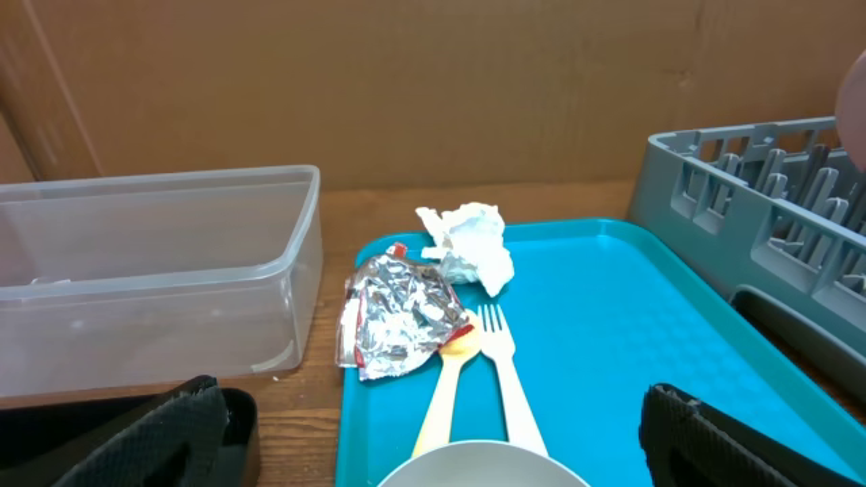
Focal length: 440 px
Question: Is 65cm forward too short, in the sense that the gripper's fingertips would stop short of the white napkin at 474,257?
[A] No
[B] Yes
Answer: A

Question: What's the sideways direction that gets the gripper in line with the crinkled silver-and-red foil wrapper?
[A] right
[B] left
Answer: B

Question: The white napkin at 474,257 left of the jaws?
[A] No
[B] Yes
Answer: A

